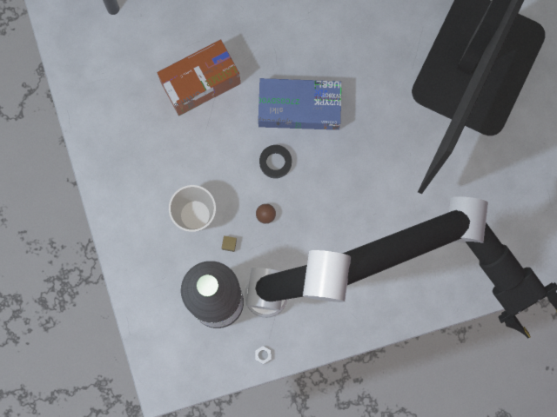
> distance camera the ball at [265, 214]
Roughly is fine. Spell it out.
Two hundred four centimetres
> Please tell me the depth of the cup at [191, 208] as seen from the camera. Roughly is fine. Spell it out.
Two hundred seven centimetres
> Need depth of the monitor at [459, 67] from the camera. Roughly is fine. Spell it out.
Two hundred nine centimetres
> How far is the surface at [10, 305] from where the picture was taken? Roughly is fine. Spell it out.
Two hundred eighty-four centimetres
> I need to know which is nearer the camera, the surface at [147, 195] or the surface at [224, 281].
The surface at [224, 281]
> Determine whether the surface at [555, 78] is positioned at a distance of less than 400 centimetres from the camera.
Yes
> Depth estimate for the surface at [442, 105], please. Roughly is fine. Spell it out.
Two hundred nine centimetres
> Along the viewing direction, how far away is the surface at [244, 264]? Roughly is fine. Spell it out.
Two hundred six centimetres
